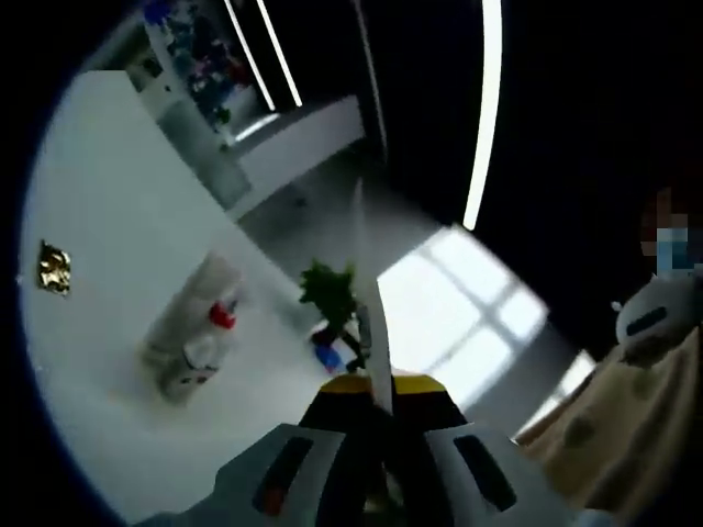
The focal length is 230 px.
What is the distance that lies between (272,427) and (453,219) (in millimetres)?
2905

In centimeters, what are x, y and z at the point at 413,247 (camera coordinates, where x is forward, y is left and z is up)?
(268.9, -45.8, 26.5)

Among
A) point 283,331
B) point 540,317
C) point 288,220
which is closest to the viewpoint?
point 283,331

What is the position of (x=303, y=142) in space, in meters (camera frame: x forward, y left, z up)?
(2.386, 0.839, 1.525)

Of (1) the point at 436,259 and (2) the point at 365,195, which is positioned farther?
(2) the point at 365,195

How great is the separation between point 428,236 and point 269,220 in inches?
86.11

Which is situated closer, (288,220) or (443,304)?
(443,304)

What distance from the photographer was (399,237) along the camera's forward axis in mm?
2757

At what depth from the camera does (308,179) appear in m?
3.30

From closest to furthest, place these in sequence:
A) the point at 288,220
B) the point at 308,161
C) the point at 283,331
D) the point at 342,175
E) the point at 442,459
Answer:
1. the point at 442,459
2. the point at 283,331
3. the point at 308,161
4. the point at 288,220
5. the point at 342,175

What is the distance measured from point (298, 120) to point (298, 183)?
121.7cm

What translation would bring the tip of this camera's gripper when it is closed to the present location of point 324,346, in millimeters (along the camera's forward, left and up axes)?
(834, 212, -279)

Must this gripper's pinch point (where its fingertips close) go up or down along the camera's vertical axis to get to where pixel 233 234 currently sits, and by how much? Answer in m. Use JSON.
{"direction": "up", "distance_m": 0.216}

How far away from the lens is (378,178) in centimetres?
319.3

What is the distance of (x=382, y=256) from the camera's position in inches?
105.00

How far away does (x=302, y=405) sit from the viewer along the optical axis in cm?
49.0

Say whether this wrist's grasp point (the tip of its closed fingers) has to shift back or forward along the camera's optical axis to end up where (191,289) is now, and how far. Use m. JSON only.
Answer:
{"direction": "forward", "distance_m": 0.056}

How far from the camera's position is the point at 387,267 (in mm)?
2607

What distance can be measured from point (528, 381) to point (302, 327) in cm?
232.5

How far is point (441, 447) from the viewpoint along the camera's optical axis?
0.159 feet

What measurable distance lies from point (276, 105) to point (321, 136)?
3226 millimetres

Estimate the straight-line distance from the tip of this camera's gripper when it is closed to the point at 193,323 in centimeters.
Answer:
21.6

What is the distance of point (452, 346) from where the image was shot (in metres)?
2.17

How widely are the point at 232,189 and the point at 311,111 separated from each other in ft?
4.62

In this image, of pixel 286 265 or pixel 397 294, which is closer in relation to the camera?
pixel 397 294

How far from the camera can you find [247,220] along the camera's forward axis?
3.09 metres

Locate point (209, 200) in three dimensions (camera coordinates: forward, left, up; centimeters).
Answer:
(81.2, 73.3, 31.1)
